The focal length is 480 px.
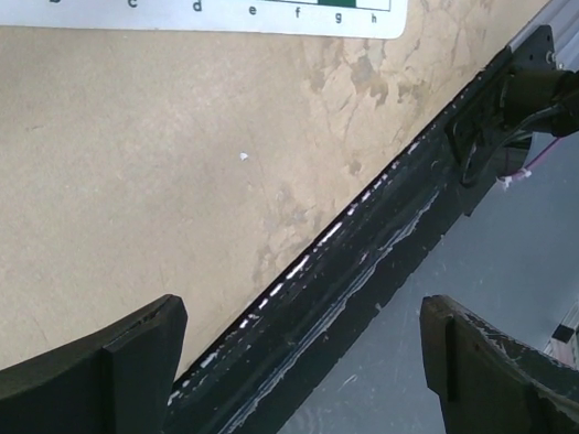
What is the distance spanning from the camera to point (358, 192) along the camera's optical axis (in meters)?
0.403

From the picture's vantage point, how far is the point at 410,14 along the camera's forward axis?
15.28 inches

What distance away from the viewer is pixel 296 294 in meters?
0.384

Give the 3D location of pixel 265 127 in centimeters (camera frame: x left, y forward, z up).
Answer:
(1.6, 33.1, 6.2)

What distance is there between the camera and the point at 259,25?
0.309m

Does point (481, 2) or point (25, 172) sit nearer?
point (25, 172)

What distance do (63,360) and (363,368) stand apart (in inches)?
15.73

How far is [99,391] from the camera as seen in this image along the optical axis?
9.5cm

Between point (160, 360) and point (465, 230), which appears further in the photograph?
point (465, 230)

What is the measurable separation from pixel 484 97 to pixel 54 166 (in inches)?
15.34

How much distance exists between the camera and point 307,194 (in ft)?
1.212

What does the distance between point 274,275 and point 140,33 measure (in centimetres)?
19.1

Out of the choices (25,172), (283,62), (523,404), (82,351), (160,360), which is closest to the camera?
(523,404)

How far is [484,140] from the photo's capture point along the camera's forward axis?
0.475 m

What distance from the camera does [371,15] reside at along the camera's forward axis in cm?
36.2

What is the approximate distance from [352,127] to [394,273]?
0.501 ft

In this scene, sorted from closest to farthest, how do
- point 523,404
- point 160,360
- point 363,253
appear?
point 523,404, point 160,360, point 363,253

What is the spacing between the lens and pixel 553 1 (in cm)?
51.6

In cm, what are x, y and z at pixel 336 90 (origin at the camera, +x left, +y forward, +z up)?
(-3.7, 36.1, 9.6)

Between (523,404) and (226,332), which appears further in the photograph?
(226,332)

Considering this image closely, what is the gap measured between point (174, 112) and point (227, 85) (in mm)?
39

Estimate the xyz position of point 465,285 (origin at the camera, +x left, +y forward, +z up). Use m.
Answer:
(-0.208, 0.538, -0.081)

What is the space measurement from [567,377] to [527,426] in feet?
0.048
